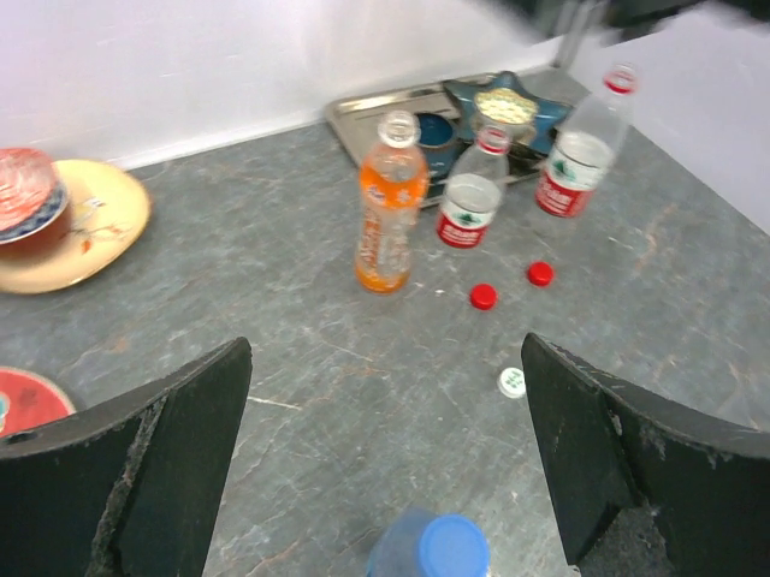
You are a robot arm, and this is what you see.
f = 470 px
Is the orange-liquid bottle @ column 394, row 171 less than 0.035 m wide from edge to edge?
no
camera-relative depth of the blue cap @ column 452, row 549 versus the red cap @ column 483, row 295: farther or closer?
closer
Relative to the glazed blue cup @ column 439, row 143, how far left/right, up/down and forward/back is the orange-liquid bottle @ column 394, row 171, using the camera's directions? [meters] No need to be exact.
0.07 to the left, 0.11 down, 0.27 back
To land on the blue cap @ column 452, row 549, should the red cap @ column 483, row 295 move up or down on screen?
down
